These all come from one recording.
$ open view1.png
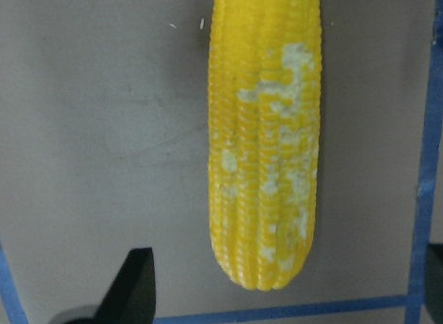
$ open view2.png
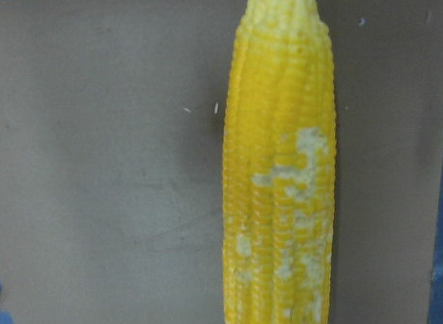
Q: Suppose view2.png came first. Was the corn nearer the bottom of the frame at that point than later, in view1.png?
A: Yes
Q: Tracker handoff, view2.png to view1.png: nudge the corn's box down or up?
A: Up
